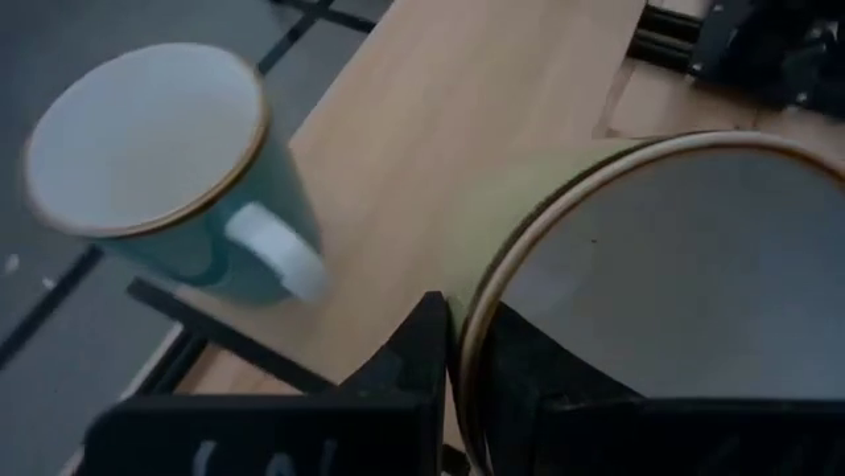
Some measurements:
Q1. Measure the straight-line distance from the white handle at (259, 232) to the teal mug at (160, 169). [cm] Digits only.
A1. 3.9

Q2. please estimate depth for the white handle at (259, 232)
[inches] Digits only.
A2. 6.4

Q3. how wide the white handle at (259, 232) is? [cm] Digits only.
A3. 1.6

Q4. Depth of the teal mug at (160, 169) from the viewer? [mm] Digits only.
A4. 149

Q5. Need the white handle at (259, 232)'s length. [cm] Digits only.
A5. 4.5

